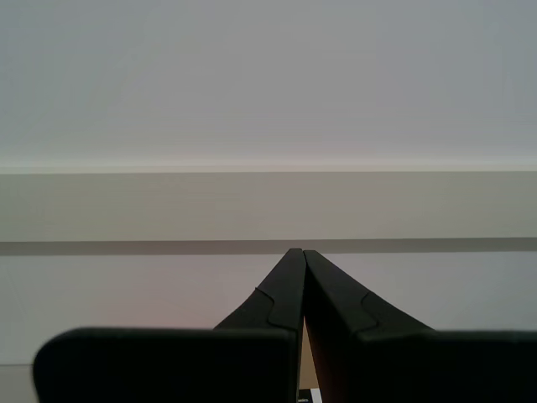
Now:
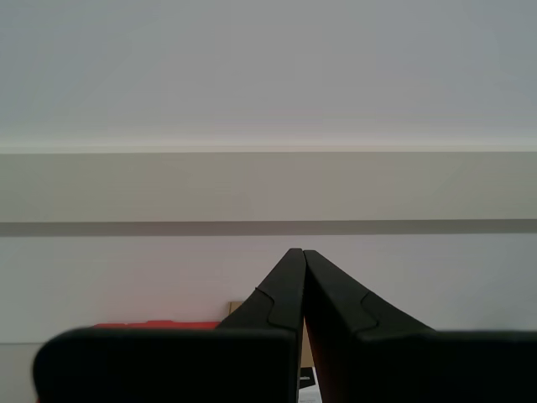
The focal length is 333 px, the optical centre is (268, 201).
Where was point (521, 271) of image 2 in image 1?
out of view
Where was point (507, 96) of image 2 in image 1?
out of view
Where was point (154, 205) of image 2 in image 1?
out of view
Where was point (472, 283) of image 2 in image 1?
out of view
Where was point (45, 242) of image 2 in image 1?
out of view
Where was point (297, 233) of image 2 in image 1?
out of view
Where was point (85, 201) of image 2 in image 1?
out of view
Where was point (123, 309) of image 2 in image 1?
out of view
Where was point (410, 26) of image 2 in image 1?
out of view
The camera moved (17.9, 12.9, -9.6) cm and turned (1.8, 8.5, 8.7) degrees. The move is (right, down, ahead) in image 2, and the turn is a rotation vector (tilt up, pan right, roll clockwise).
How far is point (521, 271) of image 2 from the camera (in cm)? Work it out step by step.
Same point in image 1: out of view, so can't triangulate
Depth by eye ≈ 35.0 cm
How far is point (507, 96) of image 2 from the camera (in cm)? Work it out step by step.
Same point in image 1: out of view, so can't triangulate
Depth by eye ≈ 29.7 cm
